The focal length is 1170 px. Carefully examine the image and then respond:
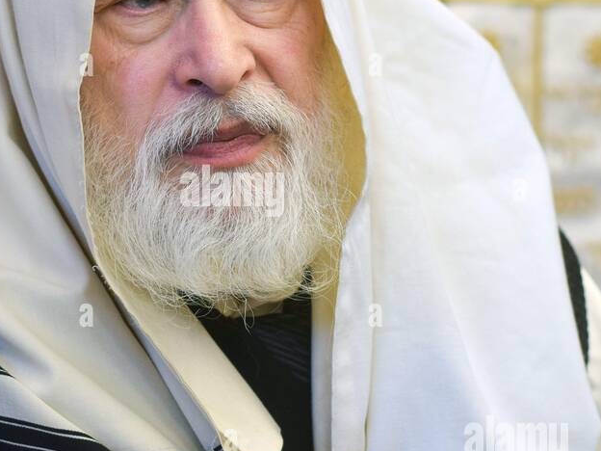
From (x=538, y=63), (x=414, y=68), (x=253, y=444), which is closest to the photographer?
(x=253, y=444)

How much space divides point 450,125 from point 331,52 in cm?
25

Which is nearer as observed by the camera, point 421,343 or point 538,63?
point 421,343

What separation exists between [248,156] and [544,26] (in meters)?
1.89

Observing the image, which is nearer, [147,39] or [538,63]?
[147,39]

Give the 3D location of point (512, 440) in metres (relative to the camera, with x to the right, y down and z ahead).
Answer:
(0.33, 0.33, 1.81)

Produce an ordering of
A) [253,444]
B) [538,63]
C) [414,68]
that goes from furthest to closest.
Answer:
[538,63] > [414,68] > [253,444]

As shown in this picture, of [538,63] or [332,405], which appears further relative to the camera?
[538,63]

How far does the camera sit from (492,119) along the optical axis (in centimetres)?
203

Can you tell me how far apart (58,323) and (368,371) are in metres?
0.47

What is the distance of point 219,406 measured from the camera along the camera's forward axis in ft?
5.52

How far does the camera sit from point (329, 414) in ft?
5.89

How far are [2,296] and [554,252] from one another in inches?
35.7

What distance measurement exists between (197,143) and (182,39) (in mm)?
156

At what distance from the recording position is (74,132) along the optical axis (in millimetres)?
1668

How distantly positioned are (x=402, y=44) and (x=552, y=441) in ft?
2.31

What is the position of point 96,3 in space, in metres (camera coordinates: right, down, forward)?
(-0.31, -0.34, 1.76)

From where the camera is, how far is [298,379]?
1851mm

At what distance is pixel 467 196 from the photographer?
1943 millimetres

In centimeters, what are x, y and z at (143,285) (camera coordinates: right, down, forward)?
(-24, 9, 178)

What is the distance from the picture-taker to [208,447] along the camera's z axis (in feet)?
5.40

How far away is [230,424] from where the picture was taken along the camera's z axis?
166cm

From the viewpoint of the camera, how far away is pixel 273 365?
1.86 metres
